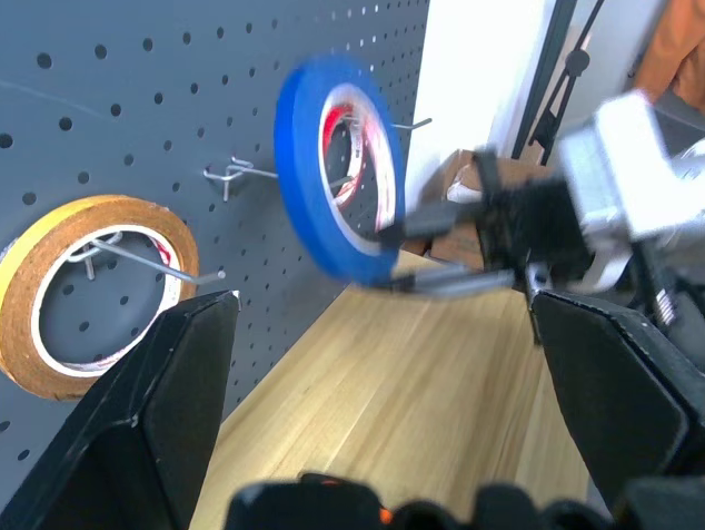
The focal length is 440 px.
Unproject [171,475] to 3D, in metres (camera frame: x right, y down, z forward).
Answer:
(-0.028, 0.033, 0.067)

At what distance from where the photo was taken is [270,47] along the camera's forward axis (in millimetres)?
282

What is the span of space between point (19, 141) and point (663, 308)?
26.5 centimetres

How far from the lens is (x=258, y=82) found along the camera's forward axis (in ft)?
0.922

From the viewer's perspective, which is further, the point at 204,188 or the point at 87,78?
the point at 204,188

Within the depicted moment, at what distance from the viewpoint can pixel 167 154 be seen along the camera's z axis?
235mm

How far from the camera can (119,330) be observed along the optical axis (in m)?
0.243

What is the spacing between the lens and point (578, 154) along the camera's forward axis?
0.149 m

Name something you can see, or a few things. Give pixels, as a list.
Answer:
- tape [335,176]

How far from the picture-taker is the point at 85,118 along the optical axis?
191 mm

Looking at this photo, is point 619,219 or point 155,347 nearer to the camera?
point 155,347

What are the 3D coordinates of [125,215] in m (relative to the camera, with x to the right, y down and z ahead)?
(-0.111, -0.024, 0.213)

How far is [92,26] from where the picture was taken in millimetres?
183

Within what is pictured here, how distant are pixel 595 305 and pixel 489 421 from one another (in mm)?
341

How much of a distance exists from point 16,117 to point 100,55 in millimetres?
46

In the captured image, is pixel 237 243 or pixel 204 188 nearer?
pixel 204 188

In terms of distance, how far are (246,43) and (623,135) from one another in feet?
0.702

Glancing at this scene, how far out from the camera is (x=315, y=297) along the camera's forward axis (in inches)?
18.15
